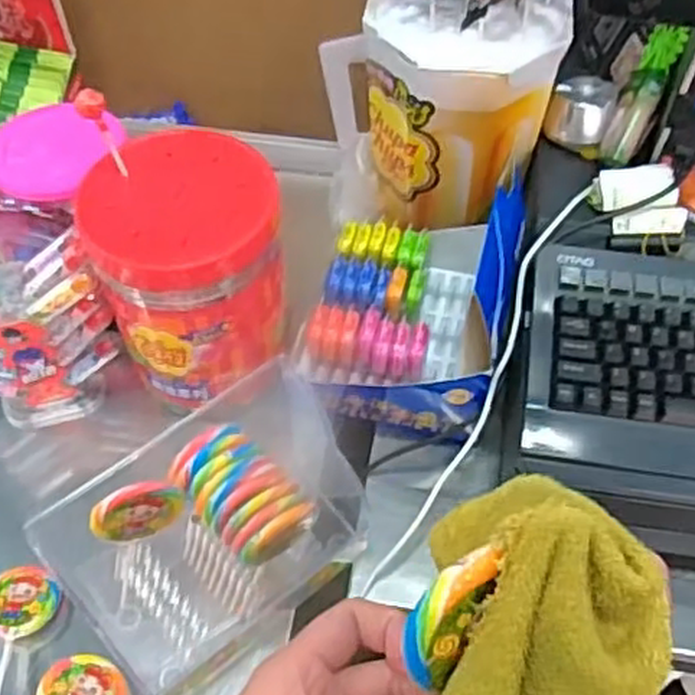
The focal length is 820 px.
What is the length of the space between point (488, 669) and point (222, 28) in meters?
0.87

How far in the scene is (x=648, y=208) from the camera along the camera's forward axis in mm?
694

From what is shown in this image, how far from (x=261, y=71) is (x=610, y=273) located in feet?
1.74

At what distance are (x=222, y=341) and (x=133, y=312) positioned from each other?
74mm

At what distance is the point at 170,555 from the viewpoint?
2.106ft

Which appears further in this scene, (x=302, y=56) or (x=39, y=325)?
(x=302, y=56)

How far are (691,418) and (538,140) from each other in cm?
31.0

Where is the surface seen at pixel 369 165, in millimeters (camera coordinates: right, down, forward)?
(22, -177, 827)

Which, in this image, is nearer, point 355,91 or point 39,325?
point 39,325

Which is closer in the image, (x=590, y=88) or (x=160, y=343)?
(x=160, y=343)

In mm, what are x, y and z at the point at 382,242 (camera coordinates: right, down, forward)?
(31, -90, 735)

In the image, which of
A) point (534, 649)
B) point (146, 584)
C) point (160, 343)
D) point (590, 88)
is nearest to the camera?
point (534, 649)

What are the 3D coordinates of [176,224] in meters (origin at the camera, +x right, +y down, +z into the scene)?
(-0.126, -0.089, 0.614)

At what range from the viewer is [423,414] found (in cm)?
69.7

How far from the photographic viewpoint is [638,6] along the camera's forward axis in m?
0.59

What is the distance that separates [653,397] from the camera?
23.31 inches

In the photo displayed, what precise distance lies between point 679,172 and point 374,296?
0.27 m

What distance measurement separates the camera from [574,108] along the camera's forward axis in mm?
756

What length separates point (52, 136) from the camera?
2.407ft

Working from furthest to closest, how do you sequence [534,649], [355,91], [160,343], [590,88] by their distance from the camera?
[355,91]
[590,88]
[160,343]
[534,649]

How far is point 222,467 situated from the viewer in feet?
1.74

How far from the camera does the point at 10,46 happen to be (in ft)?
2.83

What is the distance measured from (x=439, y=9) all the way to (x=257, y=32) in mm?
355
